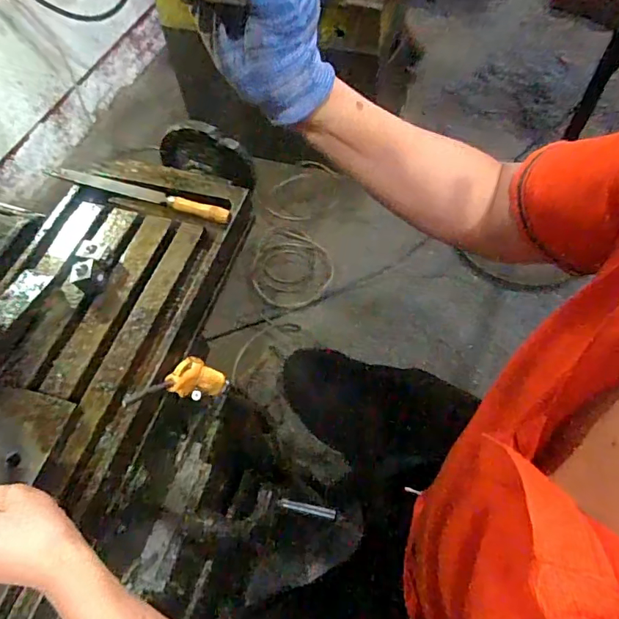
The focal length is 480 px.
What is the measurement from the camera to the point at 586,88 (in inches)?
23.97

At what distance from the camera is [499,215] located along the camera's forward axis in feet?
1.282

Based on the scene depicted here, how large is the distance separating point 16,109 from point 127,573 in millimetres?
1840

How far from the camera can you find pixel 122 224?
1.997 ft

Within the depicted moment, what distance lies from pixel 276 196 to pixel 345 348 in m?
0.601

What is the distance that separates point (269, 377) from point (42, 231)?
29.22 inches

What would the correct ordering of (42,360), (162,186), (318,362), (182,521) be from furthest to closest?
1. (318,362)
2. (162,186)
3. (182,521)
4. (42,360)

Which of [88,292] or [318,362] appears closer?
[88,292]

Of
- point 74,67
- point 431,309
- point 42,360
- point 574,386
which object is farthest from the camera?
point 74,67

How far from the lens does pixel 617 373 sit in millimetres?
224

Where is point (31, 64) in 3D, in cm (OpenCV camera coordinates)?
(-102.4, -90.2, 178.7)

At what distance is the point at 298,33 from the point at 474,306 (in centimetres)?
139.1

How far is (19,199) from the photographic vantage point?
185.2 centimetres

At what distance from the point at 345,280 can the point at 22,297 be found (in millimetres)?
1203

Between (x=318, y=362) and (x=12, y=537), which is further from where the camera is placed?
(x=318, y=362)

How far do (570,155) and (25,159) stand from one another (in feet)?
6.559

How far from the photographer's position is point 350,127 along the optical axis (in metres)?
0.344

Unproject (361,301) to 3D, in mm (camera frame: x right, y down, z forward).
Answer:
(173, -28, 1620)

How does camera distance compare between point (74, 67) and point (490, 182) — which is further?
point (74, 67)

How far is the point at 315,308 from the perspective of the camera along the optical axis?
5.243ft

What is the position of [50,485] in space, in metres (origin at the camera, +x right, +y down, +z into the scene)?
(-0.239, 0.163, 0.447)

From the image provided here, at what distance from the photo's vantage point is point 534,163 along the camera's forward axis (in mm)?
358

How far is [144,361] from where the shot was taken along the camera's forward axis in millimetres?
523
